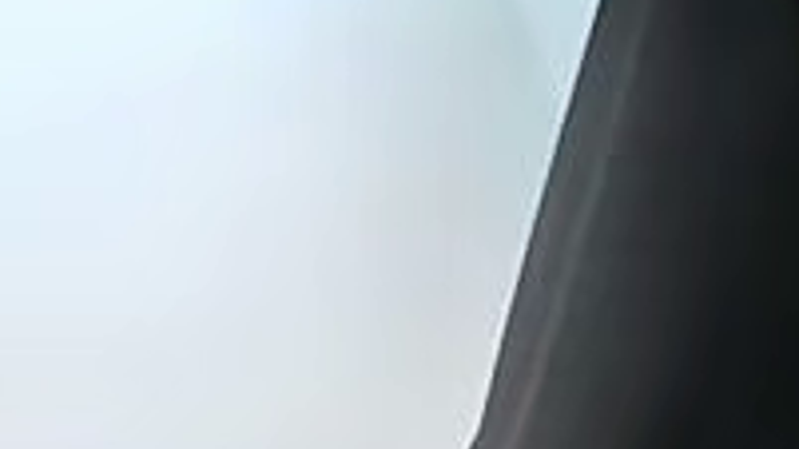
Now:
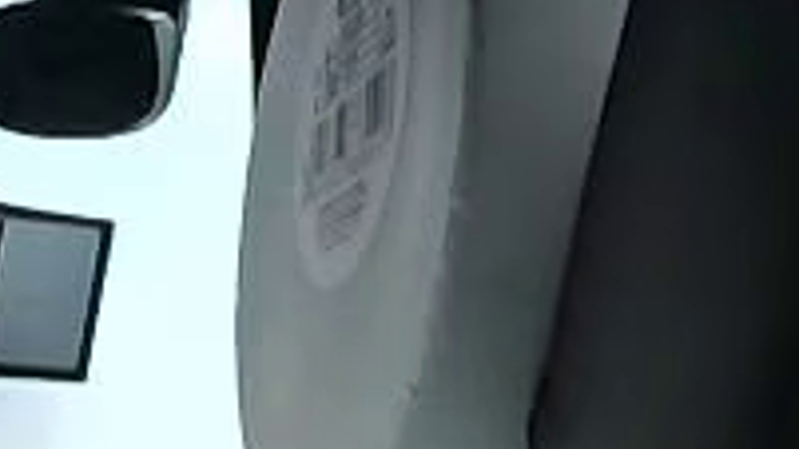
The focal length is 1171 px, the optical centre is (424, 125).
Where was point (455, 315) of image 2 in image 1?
out of view
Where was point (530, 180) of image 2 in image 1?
out of view
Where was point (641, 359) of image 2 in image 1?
on the gripper
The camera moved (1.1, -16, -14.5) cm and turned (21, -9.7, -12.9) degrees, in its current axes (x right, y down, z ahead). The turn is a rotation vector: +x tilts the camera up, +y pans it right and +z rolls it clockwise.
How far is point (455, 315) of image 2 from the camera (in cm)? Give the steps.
Same point in image 1: out of view, so can't triangulate
Estimated depth ≈ 7.7 cm
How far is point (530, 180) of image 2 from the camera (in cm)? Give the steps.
Same point in image 1: out of view, so can't triangulate
Estimated depth ≈ 7.6 cm
